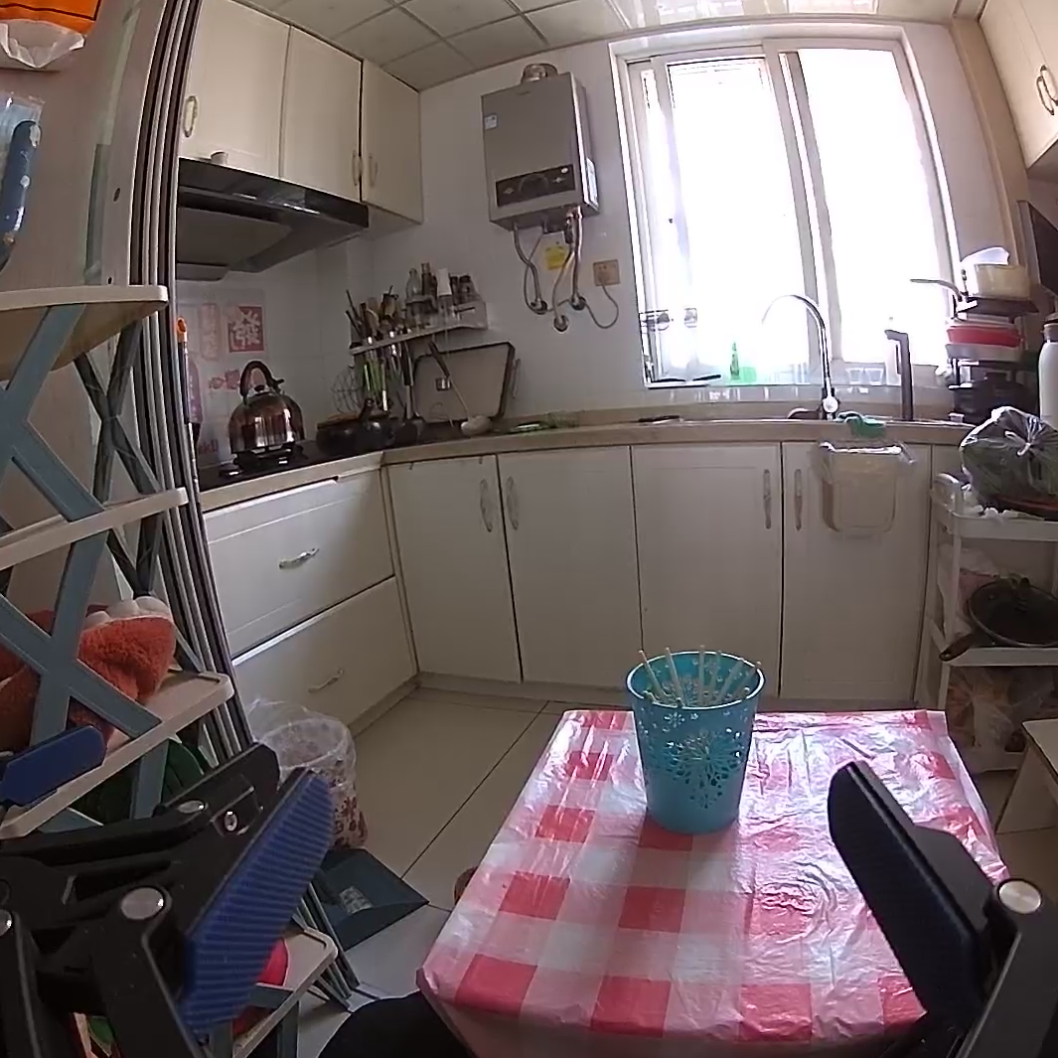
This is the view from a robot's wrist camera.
Suppose a fan blew on the teal basket at <693, 746> from the side that faces away from the centre of the picture. Which way would it get pushed, right or left?
Answer:
Left
To make the centring error on the white rack at <948, 500> worse, should the camera be rotated left or right?
Answer:
Left
